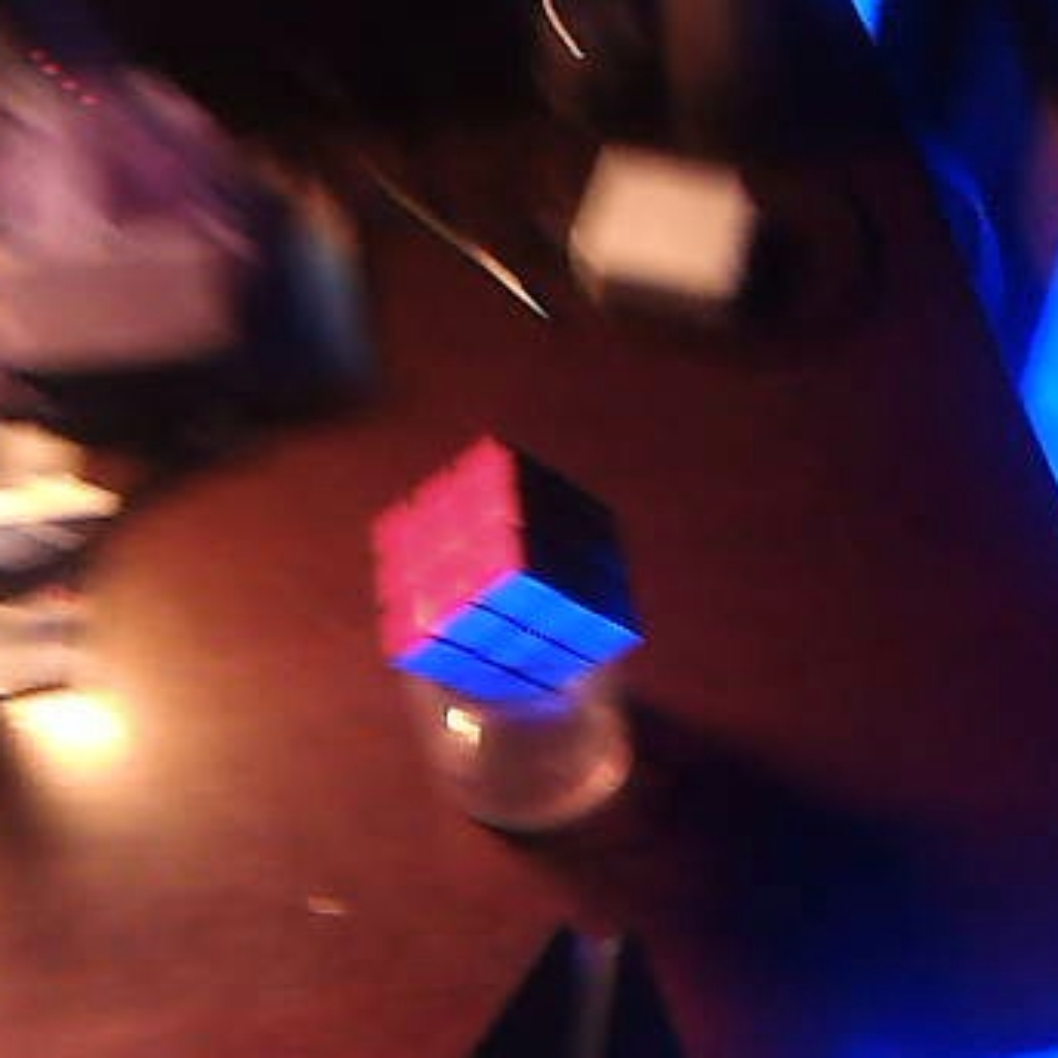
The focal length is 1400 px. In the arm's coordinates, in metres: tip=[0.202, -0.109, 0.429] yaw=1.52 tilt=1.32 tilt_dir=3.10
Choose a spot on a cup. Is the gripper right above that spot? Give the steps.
Cup: at (529, 757)
Where the gripper would land: below the image
Error right in the image ~ -0.064 m
Error up in the image ~ 0.229 m
Image right, in the arm's axes = (cos(yaw), sin(yaw)) = (cos(1.52), sin(1.52)) = (0.051, 0.999)
Image up, in the arm's axes = (-sin(yaw), cos(yaw)) = (-0.999, 0.051)
Move = error right * image right + error up * image up = -0.064 * (0.051, 0.999) + 0.229 * (-0.999, 0.051) = (-0.232, -0.052) m
Goal = tip + move = (0.202, -0.109) + (-0.232, -0.052) = (-0.030, -0.161) m
Length of the move = sqrt((-0.232)**2 + (-0.052)**2) = 0.238 m
Lined up (within 0.02 m)? 0.238 >= 0.02, so no
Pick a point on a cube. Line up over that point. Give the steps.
Cube: at (507, 569)
Where the gripper would land: below the image
Error right in the image ~ -0.063 m
Error up in the image ~ 0.234 m
Image right, in the arm's axes = (cos(yaw), sin(yaw)) = (cos(1.52), sin(1.52)) = (0.051, 0.999)
Image up, in the arm's axes = (-sin(yaw), cos(yaw)) = (-0.999, 0.051)
Move = error right * image right + error up * image up = -0.063 * (0.051, 0.999) + 0.234 * (-0.999, 0.051) = (-0.237, -0.051) m
Goal = tip + move = (0.202, -0.109) + (-0.237, -0.051) = (-0.035, -0.160) m
Length of the move = sqrt((-0.237)**2 + (-0.051)**2) = 0.242 m
Already lined up (within 0.02 m)? 0.242 >= 0.02, so no
